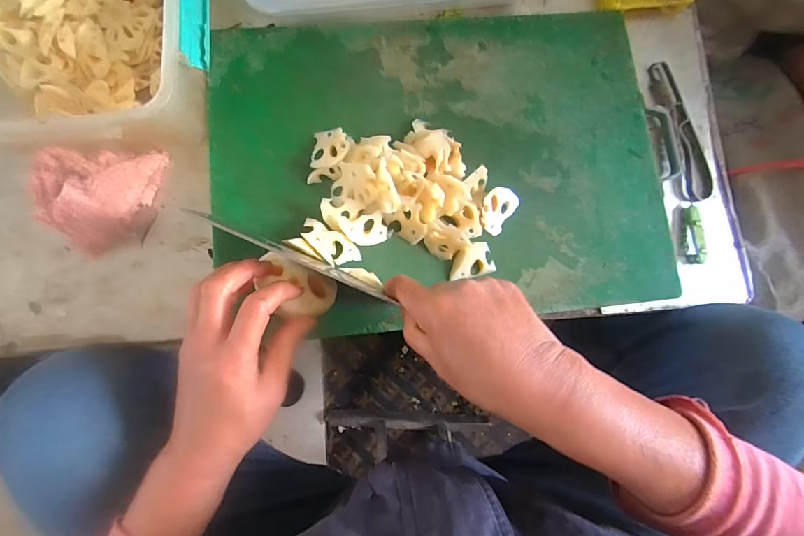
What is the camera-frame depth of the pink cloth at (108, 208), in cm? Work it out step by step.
Edges: (30, 180), (165, 180)
Physical size parallel to the image plane ≈ 12.8 cm
Size in pixels = 165 − 30 = 135 px
Focal length ≈ 400 px
Distance = focal length × physical size ÷ size in pixels = 400 × 12.8 ÷ 135 = 37.9 cm
